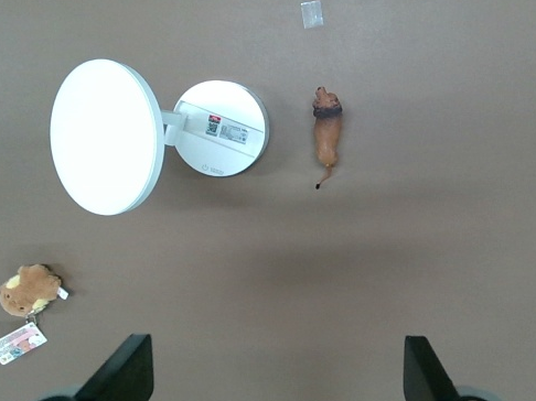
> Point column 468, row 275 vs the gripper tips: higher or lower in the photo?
In the photo, point column 468, row 275 appears higher than the gripper tips.
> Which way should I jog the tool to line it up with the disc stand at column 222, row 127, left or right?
Should be left.
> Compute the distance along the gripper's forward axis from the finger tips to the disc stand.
14.6 in ahead.
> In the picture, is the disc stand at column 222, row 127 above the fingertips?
Yes.
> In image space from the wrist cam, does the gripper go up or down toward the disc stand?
Up, toward the disc stand.
